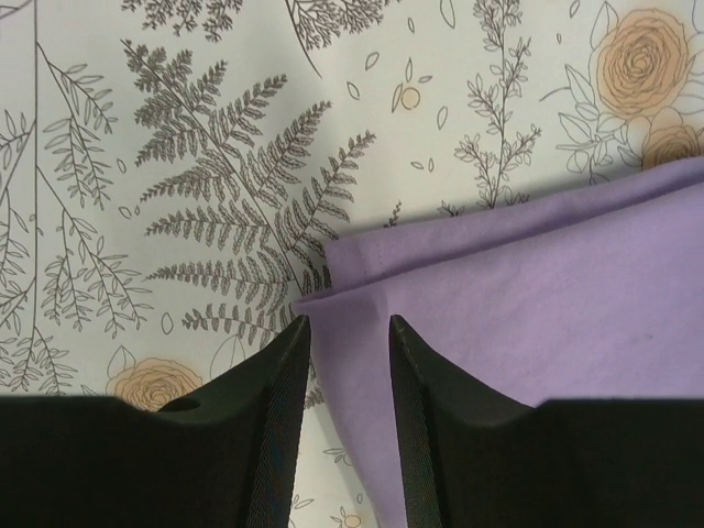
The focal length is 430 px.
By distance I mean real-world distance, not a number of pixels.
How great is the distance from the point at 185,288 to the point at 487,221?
0.394 ft

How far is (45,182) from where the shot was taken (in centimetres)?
15.3

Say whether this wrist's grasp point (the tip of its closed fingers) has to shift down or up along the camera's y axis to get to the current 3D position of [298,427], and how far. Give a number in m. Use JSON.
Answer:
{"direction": "down", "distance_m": 0.023}

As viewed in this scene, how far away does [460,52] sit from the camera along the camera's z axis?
0.515ft

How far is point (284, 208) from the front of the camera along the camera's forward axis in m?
0.166

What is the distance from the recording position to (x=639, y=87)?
0.553ft

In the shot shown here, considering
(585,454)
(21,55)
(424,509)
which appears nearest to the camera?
(585,454)

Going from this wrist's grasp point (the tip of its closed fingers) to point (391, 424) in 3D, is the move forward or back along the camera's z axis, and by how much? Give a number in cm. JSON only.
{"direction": "forward", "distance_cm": 2.6}

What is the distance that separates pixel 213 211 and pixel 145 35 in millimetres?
62

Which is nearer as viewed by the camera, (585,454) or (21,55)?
(585,454)

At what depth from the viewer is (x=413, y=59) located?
6.13 inches

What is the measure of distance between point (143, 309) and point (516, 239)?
0.484 ft

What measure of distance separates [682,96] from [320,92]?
145 mm

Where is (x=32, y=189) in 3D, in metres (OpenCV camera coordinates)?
(-0.115, -0.028, 0.153)

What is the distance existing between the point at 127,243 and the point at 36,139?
0.045 meters

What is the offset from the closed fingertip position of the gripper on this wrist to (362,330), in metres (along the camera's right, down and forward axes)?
(0.005, 0.004, 0.015)

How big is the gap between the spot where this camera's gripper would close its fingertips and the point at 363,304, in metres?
0.014

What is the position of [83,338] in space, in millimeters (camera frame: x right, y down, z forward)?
(-108, 28, 171)

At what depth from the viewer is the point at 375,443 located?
0.176 metres

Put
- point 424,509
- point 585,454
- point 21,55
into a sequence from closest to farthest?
point 585,454, point 424,509, point 21,55

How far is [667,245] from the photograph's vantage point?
0.164 meters

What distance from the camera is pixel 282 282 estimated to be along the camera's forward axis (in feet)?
0.572

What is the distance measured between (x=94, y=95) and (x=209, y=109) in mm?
39

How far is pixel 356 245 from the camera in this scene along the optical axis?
0.163m

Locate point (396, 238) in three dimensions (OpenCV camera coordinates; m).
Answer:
(0.017, -0.011, 0.162)
